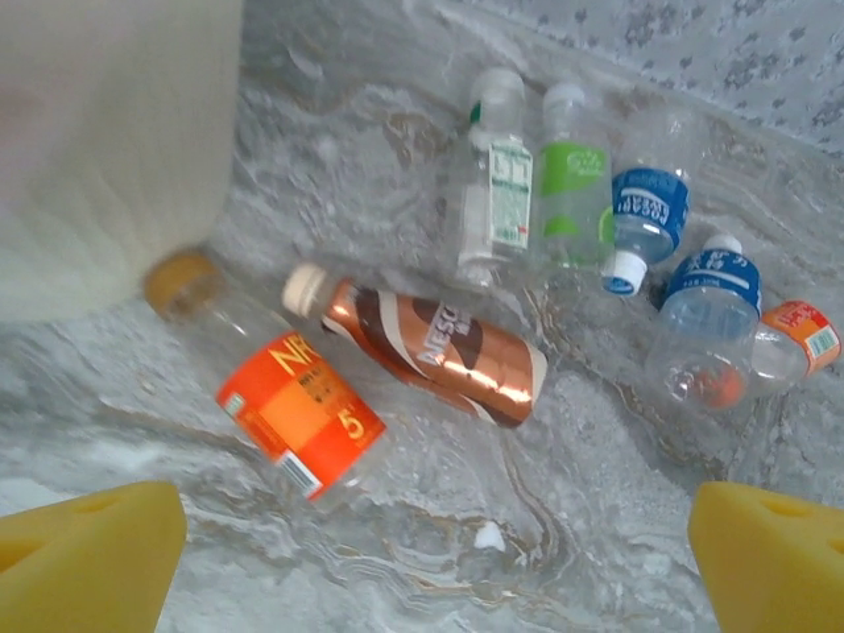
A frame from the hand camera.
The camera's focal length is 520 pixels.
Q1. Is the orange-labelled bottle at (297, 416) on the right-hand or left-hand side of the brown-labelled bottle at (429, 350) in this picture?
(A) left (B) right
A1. A

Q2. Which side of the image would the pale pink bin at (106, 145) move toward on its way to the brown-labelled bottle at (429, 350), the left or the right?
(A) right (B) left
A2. A

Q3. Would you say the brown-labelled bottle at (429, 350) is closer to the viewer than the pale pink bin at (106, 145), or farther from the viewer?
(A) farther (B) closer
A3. A

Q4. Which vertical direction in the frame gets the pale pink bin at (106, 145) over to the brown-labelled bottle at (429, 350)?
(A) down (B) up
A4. A

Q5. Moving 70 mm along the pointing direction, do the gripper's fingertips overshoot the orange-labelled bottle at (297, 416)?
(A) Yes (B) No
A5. B

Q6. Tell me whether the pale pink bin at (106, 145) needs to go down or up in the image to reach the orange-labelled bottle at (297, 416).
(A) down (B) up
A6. A

